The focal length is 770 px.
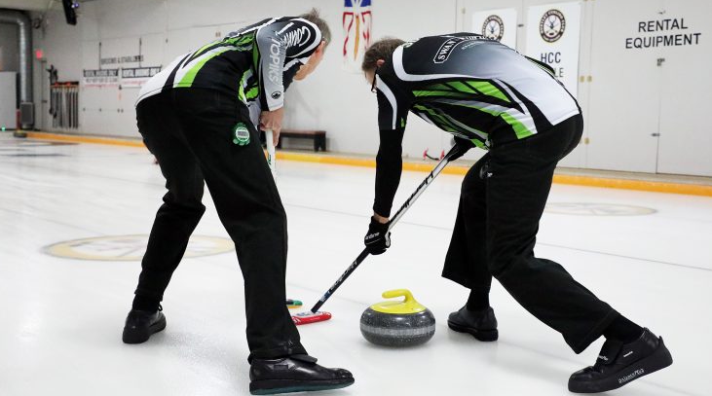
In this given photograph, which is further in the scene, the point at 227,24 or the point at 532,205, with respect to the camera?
the point at 227,24

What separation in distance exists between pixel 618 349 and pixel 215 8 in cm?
1440

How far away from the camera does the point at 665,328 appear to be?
2907 millimetres

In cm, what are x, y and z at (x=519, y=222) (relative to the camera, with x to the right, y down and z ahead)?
(47, 7, 224)

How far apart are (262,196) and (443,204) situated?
462 cm

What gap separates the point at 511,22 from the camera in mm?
10595

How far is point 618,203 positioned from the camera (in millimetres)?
7024

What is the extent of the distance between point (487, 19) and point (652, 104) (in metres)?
2.75

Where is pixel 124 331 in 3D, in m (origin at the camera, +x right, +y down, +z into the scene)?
(-0.79, 0.45, 2.64)

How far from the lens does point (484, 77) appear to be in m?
2.31

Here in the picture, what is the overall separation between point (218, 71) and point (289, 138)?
11.9 m

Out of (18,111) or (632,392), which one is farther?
(18,111)

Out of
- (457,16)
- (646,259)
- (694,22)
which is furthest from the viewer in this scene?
(457,16)

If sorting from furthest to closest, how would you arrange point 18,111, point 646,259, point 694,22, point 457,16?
point 18,111 > point 457,16 > point 694,22 > point 646,259

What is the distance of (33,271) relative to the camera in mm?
3737

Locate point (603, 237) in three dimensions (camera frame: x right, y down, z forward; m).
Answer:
(1.61, 0.26, 5.03)

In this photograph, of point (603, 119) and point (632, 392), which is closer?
point (632, 392)

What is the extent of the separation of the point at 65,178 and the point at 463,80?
716 centimetres

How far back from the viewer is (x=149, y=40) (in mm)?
17568

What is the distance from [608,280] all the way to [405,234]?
5.24ft

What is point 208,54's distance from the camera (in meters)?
2.30

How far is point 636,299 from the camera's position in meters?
3.37

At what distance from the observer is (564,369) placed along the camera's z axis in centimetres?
243
